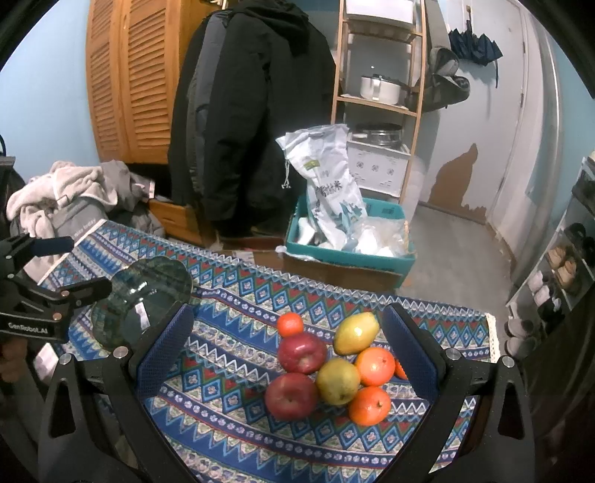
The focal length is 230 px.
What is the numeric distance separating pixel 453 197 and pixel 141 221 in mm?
1980

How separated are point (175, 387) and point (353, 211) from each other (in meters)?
0.61

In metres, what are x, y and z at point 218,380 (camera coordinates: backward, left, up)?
(-0.292, 0.106, -0.214)

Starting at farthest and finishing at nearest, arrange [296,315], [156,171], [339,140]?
[156,171] → [339,140] → [296,315]

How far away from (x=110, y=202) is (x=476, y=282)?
68.43 inches

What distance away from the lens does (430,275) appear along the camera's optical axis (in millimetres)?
968

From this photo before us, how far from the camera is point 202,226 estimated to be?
98.4 centimetres

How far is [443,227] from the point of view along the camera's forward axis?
1.29m

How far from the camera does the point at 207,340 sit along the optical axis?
33.5 cm

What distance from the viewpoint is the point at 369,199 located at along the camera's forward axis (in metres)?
0.73

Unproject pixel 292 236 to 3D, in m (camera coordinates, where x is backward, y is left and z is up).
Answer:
(-0.616, -0.013, 0.011)

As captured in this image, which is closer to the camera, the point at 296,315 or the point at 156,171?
the point at 296,315

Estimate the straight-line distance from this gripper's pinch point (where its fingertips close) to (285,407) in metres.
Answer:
0.21

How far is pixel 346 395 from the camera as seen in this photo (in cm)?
24.5

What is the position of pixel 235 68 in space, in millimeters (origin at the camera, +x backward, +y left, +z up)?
(-481, 140, 465)

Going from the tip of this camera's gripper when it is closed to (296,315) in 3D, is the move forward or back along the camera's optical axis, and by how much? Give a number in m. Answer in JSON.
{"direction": "forward", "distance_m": 0.232}

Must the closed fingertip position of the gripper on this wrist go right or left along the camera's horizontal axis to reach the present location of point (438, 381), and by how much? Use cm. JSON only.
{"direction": "right", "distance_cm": 5.1}

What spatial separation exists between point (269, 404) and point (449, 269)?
3.804 feet

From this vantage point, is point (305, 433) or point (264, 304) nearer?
point (305, 433)

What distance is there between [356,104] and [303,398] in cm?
102.7

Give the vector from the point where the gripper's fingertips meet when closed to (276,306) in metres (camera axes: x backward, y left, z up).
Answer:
(-0.284, 0.022, -0.085)

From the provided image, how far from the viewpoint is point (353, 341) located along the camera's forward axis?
1.047 ft

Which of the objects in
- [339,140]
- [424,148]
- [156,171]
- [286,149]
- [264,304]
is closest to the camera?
[264,304]

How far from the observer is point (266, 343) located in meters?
0.36

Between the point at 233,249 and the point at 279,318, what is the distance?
1.994ft

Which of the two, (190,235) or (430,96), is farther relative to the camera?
(190,235)

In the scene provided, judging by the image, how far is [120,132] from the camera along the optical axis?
77.9cm
